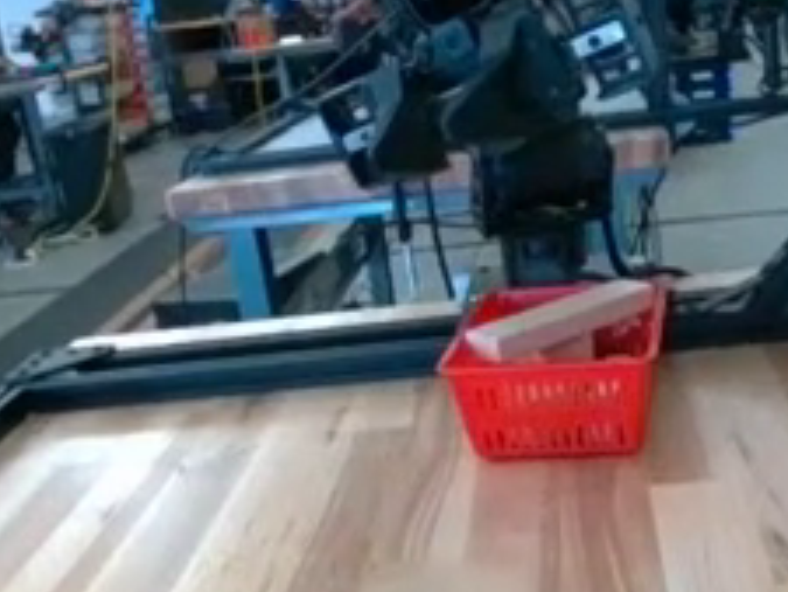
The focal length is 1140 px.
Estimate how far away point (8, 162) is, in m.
4.185
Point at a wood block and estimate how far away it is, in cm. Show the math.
Pixel: (534, 331)
Edges: (477, 350), (653, 291)
Apparent size = √((653 − 477)² + (350 − 291)²) = 186 px
True size ≈ 11.2 cm
Distance from the camera = focal length × true size ÷ apparent size = 1140 × 11.2 ÷ 186 = 68.6 cm
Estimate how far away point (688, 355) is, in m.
0.754
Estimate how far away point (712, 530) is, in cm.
52.1
